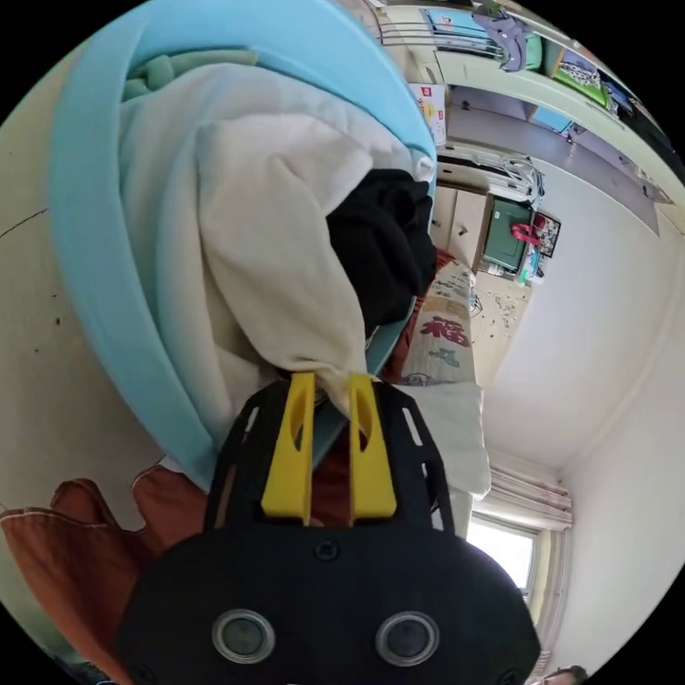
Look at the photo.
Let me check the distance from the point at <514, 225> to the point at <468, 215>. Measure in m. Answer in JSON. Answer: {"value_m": 0.39}
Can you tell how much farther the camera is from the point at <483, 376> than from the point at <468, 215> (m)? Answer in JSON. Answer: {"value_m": 0.92}
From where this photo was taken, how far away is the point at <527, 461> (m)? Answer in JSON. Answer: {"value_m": 2.17}
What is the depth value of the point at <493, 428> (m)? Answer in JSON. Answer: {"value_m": 2.32}
